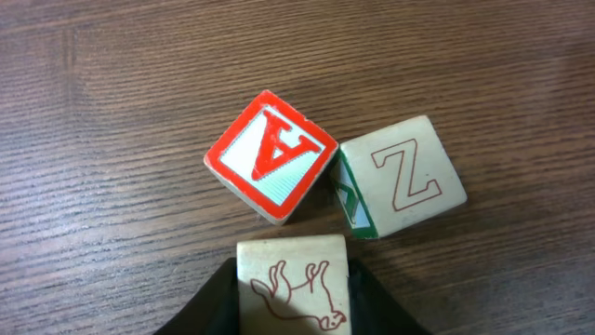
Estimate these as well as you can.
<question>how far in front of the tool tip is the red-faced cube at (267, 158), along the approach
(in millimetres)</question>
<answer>10 mm</answer>
